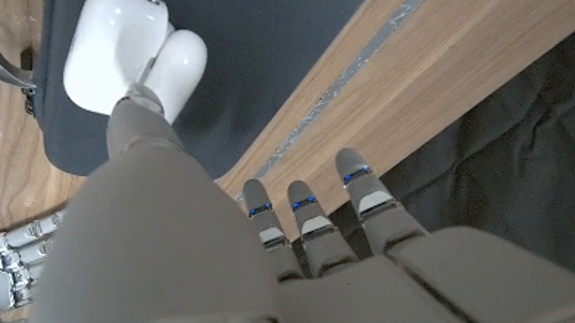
> Check whether the distance from the camera to the spot at pixel column 180, row 68 is below 20 cm. True or false?
True
> What's the z-distance of the spot at pixel column 431, row 62 from the camera? (in cm) Just the number.
41.4
> From where this photo was taken, how far away is the spot at pixel column 462, row 109? (in cm) Just the number.
53.9
> What distance separates the spot at pixel column 481, row 85 from the spot at pixel column 180, row 68? (in cm) Just the number.
46.5
> Who's farther from the camera here, the spot at pixel column 55, row 55 or the spot at pixel column 543, row 163?
spot at pixel column 543, row 163
> depth from camera for the spot at pixel column 481, row 85
(in cm) Just the number.
50.5
